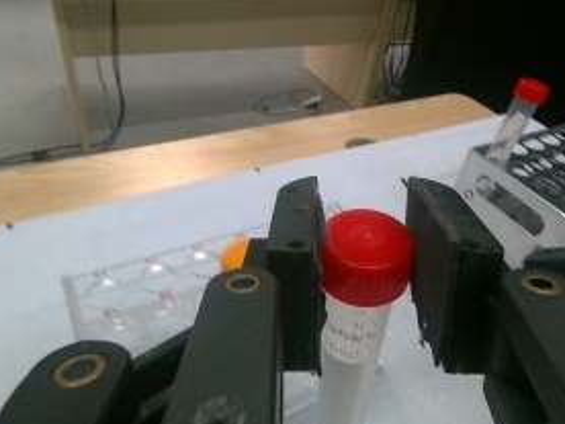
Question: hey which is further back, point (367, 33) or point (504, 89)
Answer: point (367, 33)

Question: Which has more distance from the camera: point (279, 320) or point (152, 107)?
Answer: point (152, 107)

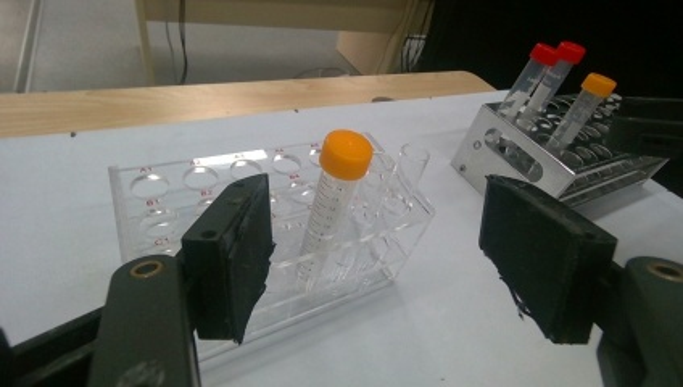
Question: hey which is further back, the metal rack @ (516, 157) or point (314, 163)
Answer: the metal rack @ (516, 157)

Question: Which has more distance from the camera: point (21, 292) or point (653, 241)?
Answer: point (653, 241)

